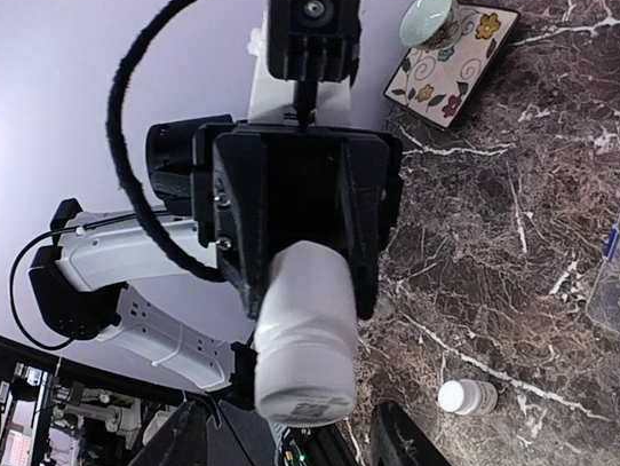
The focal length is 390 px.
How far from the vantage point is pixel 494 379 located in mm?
340

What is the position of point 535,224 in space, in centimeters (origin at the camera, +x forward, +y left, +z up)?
(35.9, -23.3, 0.7)

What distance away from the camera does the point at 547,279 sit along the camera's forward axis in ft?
1.083

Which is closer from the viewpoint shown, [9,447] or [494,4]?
[494,4]

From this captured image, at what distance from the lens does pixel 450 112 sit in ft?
1.661

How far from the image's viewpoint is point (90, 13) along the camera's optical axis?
474mm

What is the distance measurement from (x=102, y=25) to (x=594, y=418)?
0.772 m

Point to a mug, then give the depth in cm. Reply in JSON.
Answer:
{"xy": [431, 15], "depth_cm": 53.2}

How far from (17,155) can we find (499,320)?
0.716 m

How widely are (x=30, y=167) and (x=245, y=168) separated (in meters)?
0.580

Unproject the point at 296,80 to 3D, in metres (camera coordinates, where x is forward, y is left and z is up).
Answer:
(0.153, 0.005, 0.062)

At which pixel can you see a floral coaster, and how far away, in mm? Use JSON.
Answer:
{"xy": [469, 55], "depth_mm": 507}

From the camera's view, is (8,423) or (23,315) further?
(8,423)

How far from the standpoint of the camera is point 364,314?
0.398ft

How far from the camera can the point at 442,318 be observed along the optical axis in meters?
0.425

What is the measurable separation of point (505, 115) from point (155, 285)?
2.084 feet

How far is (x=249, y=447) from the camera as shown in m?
0.643

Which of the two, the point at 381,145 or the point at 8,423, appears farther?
the point at 8,423

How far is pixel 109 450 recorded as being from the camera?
2961 millimetres
